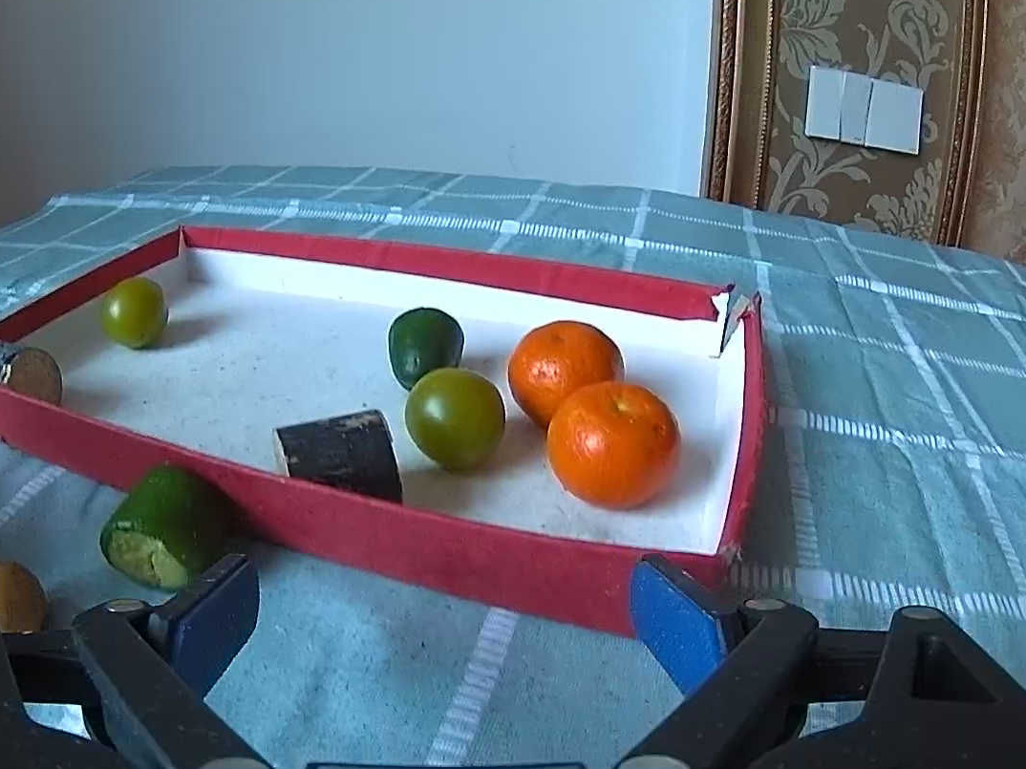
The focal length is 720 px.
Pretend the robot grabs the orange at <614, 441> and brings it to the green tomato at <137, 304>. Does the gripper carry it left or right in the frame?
left
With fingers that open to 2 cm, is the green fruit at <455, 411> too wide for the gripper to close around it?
yes
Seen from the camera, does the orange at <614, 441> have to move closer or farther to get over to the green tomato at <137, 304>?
farther
